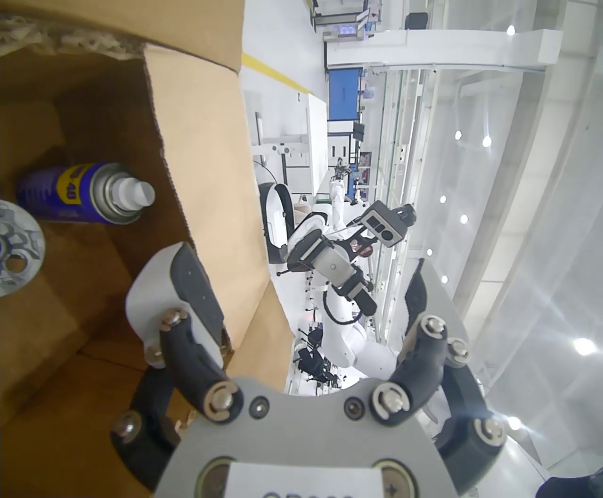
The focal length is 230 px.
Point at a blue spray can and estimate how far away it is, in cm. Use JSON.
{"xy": [95, 192], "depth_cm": 14.0}
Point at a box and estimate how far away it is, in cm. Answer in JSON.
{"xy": [172, 73], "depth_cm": 11.7}
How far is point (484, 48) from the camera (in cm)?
349.1
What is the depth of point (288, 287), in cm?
368.4
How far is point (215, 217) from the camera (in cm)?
17.4
